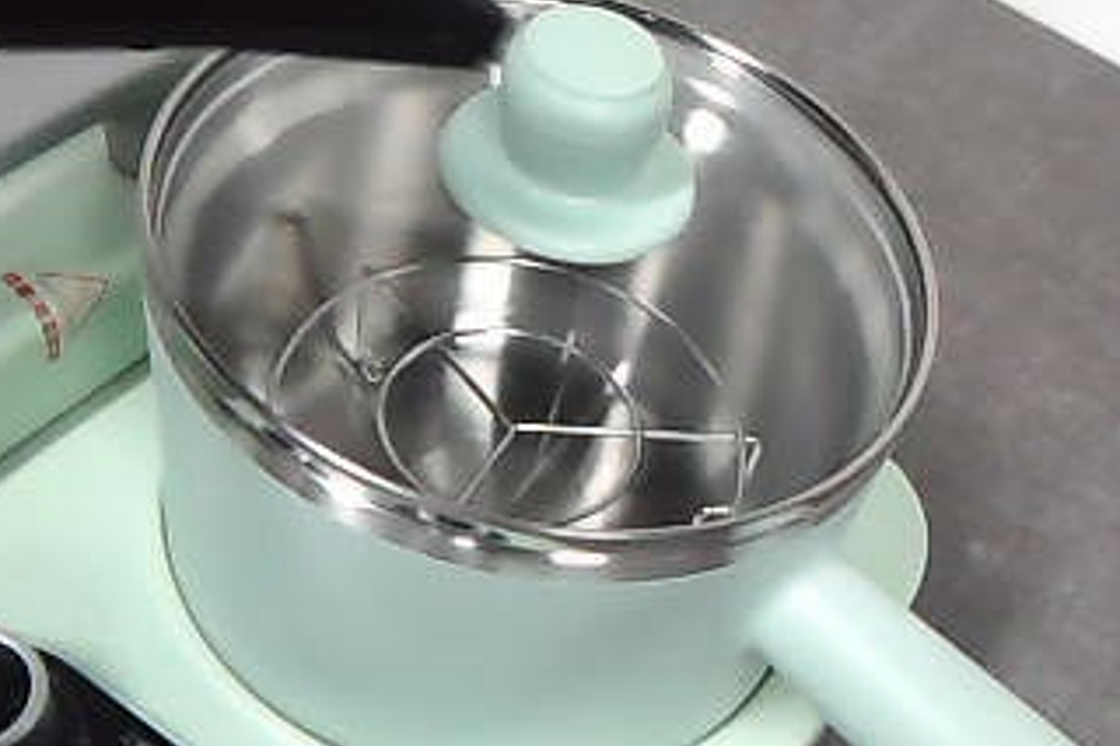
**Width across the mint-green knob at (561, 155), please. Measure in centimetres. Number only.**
4.1

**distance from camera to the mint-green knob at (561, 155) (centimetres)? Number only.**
27.4

